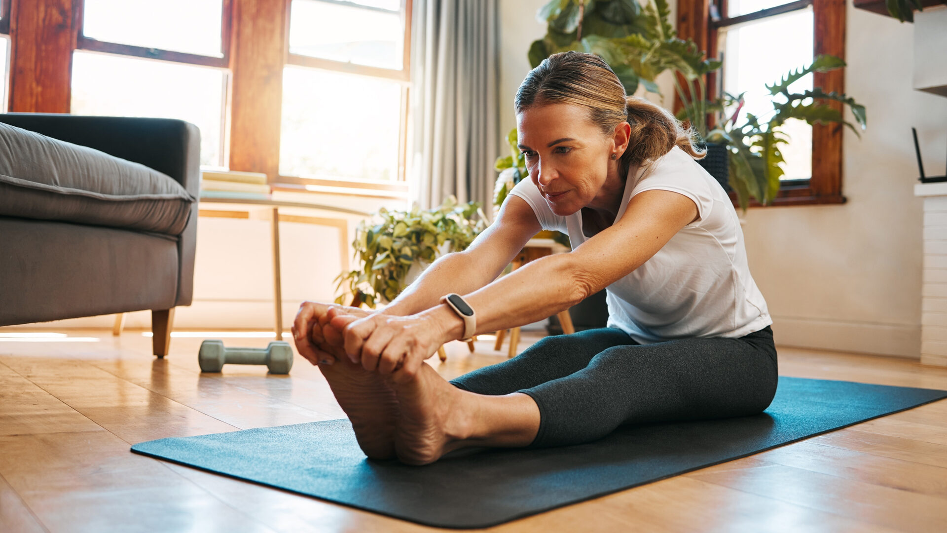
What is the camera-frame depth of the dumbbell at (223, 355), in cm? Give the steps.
Opposite edges: (198, 356), (292, 357)
Actual span parallel to the image plane ≈ 25.1 cm
Apparent span = √((292 - 198)² + (357 - 356)²) = 94 px
Focal length ≈ 740 px
Distance = focal length × actual span / apparent span = 740 × 25.1 / 94 = 197.6 cm
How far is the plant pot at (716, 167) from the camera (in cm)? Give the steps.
Opposite edges: (722, 143), (726, 192)
Actual span parallel to the image plane ≈ 19.9 cm
Apparent span = √((726 - 722)² + (192 - 143)²) = 49 px
Distance = focal length × actual span / apparent span = 740 × 19.9 / 49 = 300.5 cm
